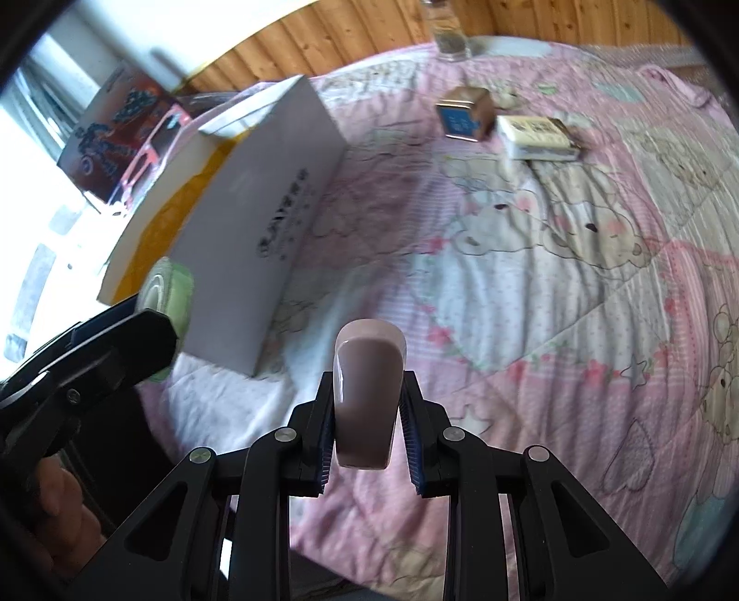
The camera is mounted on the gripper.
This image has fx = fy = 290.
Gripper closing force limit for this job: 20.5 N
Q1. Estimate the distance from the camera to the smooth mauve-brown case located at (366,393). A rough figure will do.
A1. about 0.09 m

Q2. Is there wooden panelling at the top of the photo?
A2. Yes, there is.

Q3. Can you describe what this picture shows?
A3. A black gripper holds a smooth mauve-brown object above a pink patterned bedspread, with a white box, some smaller items and a second gripper holding something pale green nearby.

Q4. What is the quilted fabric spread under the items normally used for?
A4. Covering a bed

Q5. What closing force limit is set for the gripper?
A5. The gripper's closing force limit is 20.5 N.

